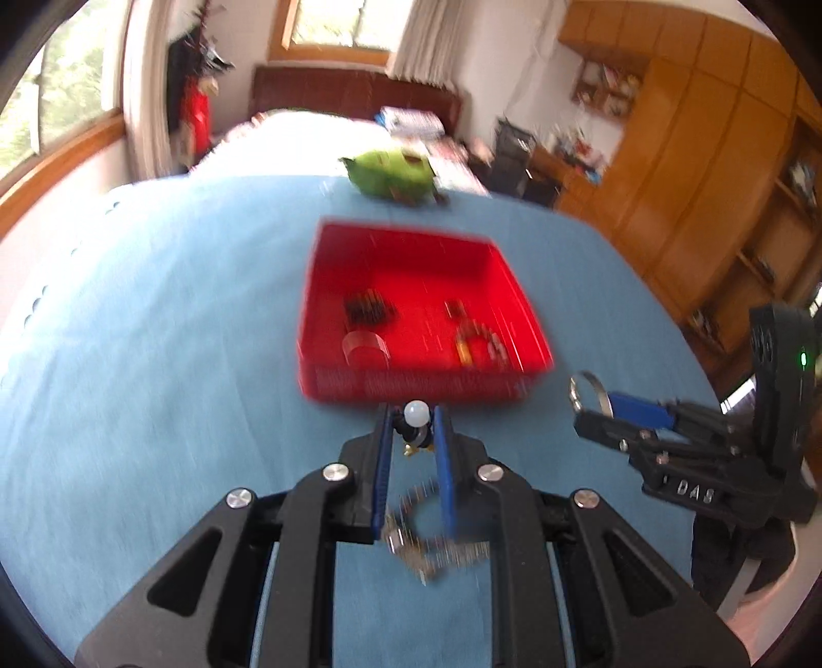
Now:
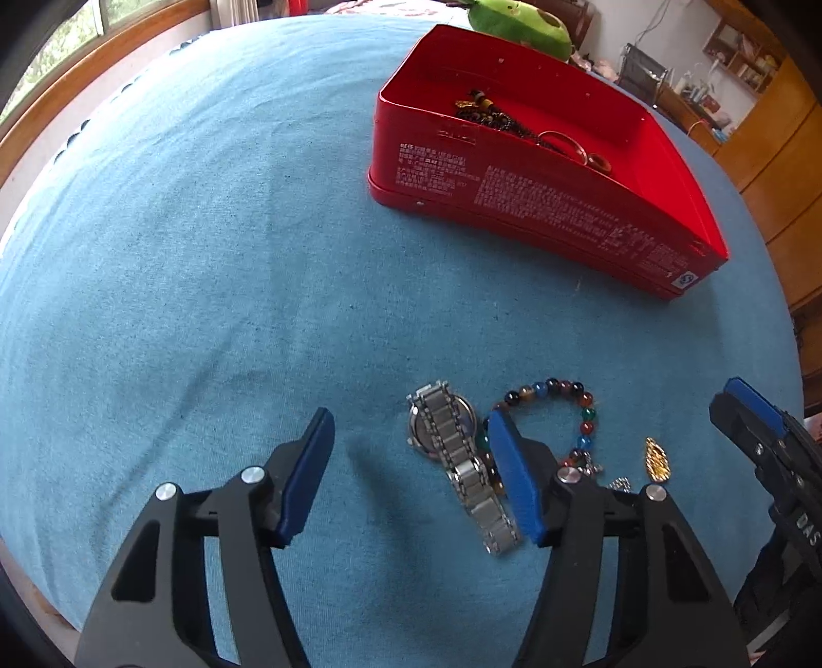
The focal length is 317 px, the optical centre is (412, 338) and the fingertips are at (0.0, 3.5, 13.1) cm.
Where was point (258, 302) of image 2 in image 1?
[259, 472]
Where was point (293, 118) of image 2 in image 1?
[234, 325]
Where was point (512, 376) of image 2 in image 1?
[409, 479]
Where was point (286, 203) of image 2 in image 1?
[254, 406]
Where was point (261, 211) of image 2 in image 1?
[240, 412]
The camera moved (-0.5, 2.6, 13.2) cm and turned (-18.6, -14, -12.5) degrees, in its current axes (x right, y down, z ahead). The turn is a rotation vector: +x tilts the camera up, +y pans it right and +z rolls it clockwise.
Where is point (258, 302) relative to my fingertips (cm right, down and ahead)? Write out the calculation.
In image 1: (259, 472)
Lens distortion: too large to triangulate
Estimated depth ≈ 14.2 cm
Right of the camera ≈ -7.6 cm
Down from the camera ≈ -1.7 cm
From the fingertips = (right, down, depth) - fingertips = (-7.6, -1.7, 14.2) - (0.0, 3.5, 13.1) = (-7.6, -5.2, 1.1) cm
If I closed now, would that point be between the fingertips? no
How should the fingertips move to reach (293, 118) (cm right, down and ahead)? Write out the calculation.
In image 1: (234, 325)
Lens distortion: too large to triangulate
Estimated depth ≈ 19.6 cm
Right of the camera ≈ -9.6 cm
Down from the camera ≈ -17.7 cm
From the fingertips = (right, down, depth) - fingertips = (-9.6, -17.7, 19.6) - (0.0, 3.5, 13.1) = (-9.6, -21.2, 6.5) cm
If I closed now, would that point be between the fingertips? no
